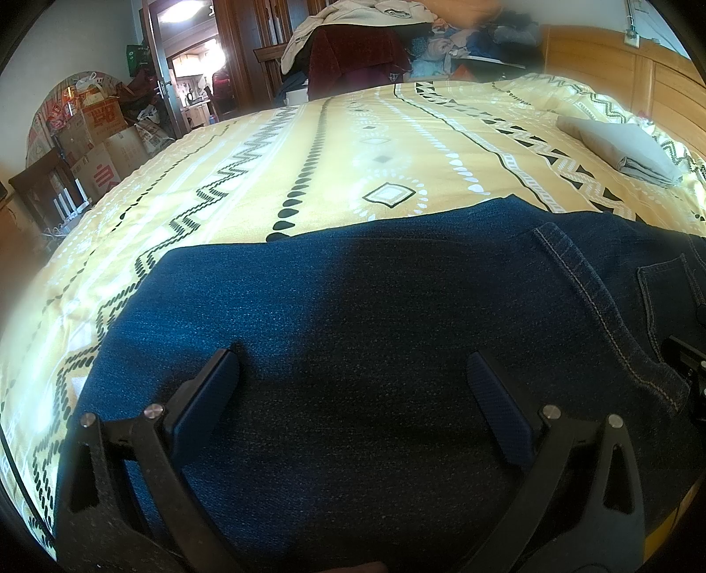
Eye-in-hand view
[request] Is pixel column 125, row 329 more in the foreground than pixel column 138, row 137?
1: No 2: Yes
[reply] 2: Yes
[request] I need to know: is pixel column 399, row 245 over 68 mm from the camera?
1: No 2: Yes
[reply] 2: Yes
[request] Which is closer: pixel column 414, row 374, pixel column 321, row 181?
1: pixel column 321, row 181 2: pixel column 414, row 374
[reply] 2: pixel column 414, row 374
[request] Compute the depth of pixel column 284, row 280 in camera coordinates.
1: 72 mm 2: 149 mm 3: 35 mm 4: 17 mm
[reply] 2: 149 mm
